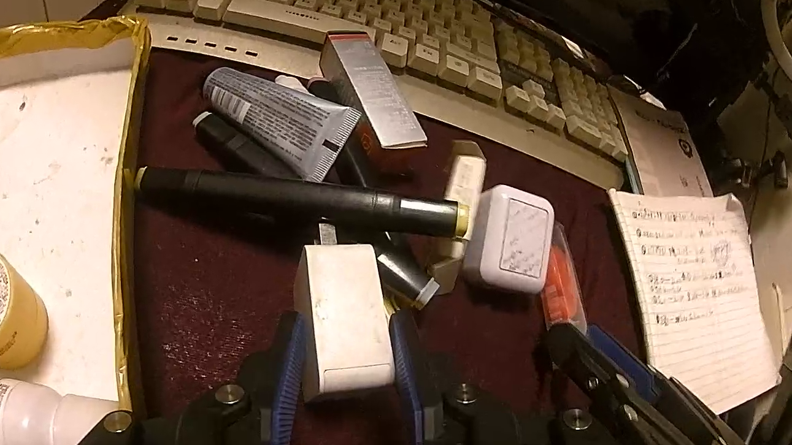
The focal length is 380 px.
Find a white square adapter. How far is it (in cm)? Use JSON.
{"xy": [511, 246], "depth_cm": 15.9}
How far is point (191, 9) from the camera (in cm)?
21.5
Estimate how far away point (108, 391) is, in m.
0.113
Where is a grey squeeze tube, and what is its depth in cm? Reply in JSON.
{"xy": [278, 117], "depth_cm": 16.7}
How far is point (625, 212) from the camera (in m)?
0.228
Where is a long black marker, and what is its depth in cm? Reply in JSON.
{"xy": [291, 193], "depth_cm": 14.6}
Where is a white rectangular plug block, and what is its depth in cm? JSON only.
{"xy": [343, 313], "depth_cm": 11.3}
